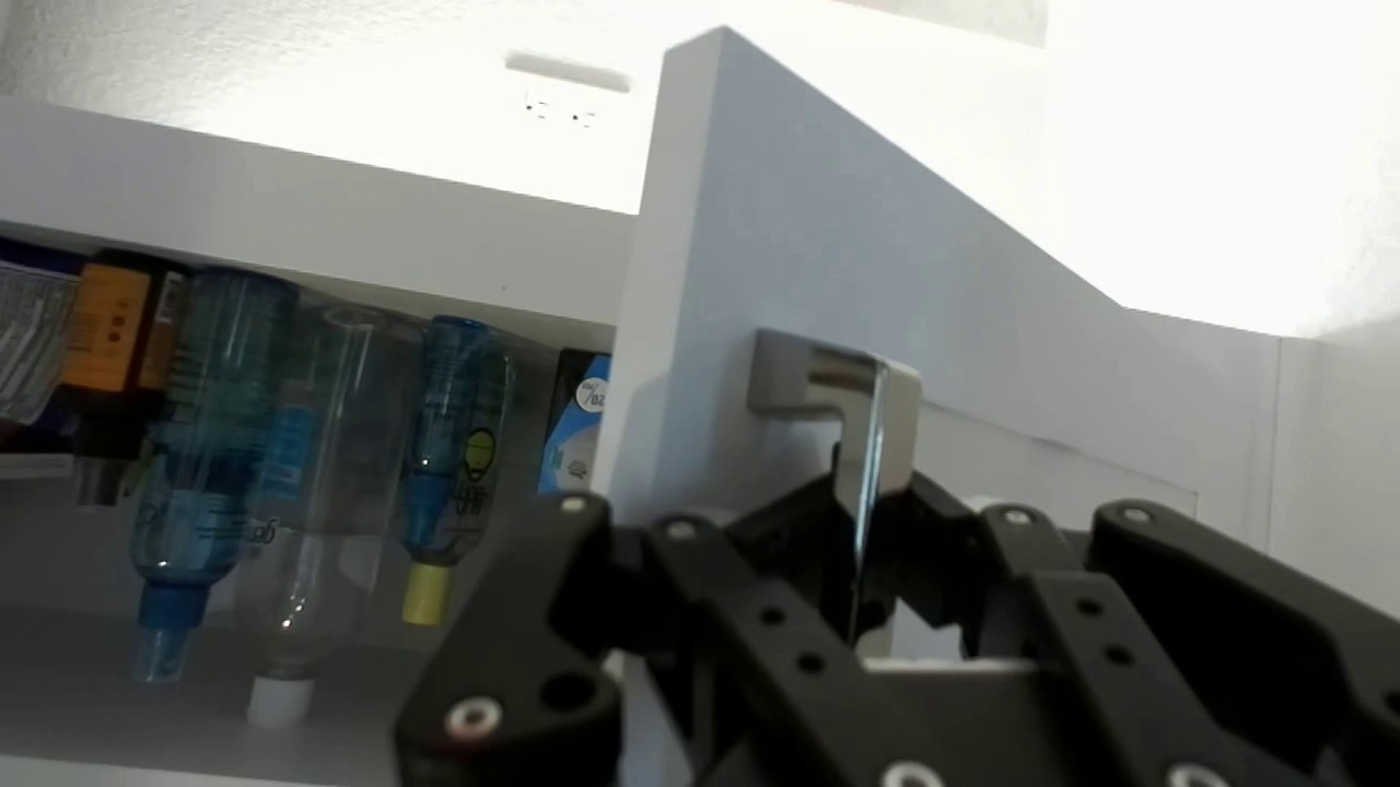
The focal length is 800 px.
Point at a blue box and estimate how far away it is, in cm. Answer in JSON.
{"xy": [574, 437], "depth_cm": 37.3}
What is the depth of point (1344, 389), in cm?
41.8
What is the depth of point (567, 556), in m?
0.115
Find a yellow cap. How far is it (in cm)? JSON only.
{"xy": [427, 591], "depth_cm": 49.8}
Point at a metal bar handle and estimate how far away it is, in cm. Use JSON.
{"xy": [896, 430], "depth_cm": 14.9}
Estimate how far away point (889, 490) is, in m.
0.141
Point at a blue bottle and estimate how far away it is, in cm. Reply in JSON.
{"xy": [209, 437], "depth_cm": 39.2}
